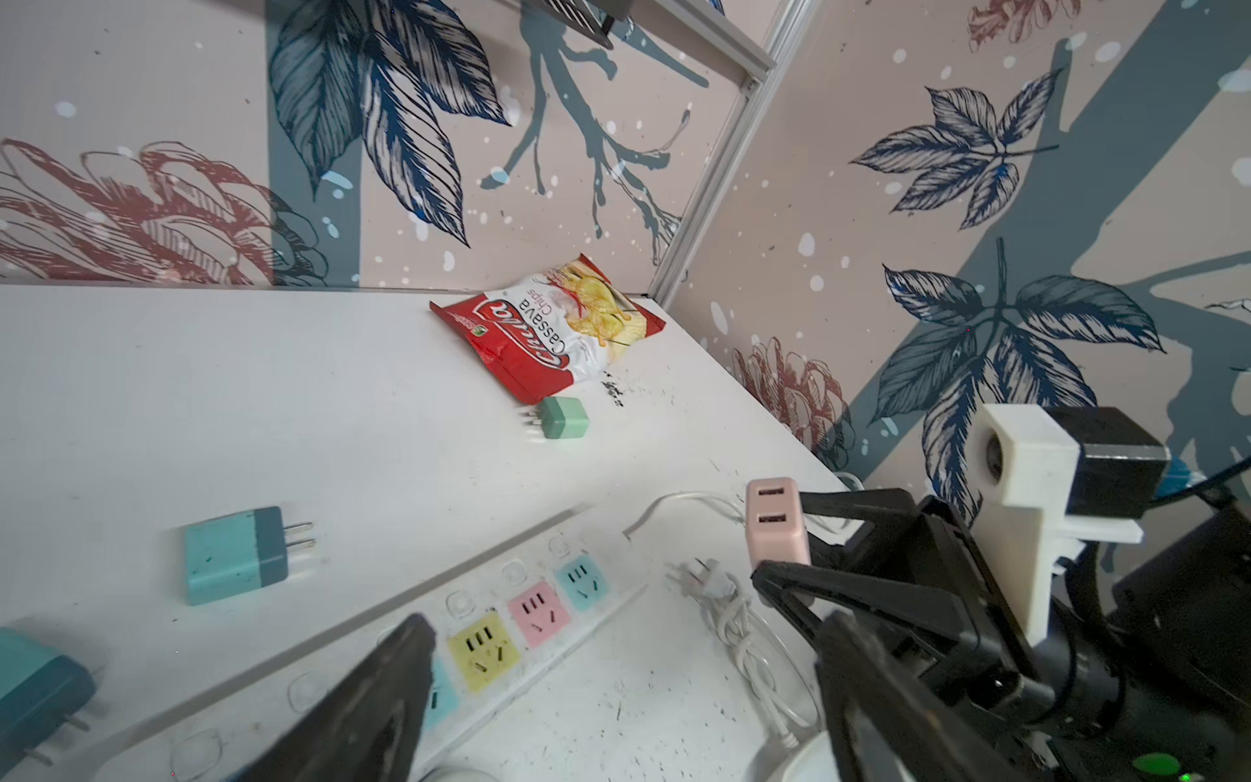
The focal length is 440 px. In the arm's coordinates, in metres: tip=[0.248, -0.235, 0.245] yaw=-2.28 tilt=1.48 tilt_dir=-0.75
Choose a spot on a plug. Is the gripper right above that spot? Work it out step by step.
Plug: pixel (777, 525)
Spot straight below the gripper: below the picture
Gap right in the picture ≈ 0.095 m
Gap up in the picture ≈ 0.087 m
Picture right, in the arm's axes = (cos(yaw), sin(yaw)) = (cos(-2.28), sin(-2.28)) = (-0.651, -0.759)
Picture up, in the arm's axes = (-sin(yaw), cos(yaw)) = (0.759, -0.651)
Move = gap right * picture right + gap up * picture up = 0.095 * (-0.651, -0.759) + 0.087 * (0.759, -0.651) = (0.004, -0.129) m
Goal = tip + move = (0.248, -0.235) + (0.004, -0.129) = (0.252, -0.364) m
Length of the move = sqrt(0.004^2 + (-0.129)^2) = 0.129 m
Lined up (within 0.02 m)? 0.129 >= 0.02, so no
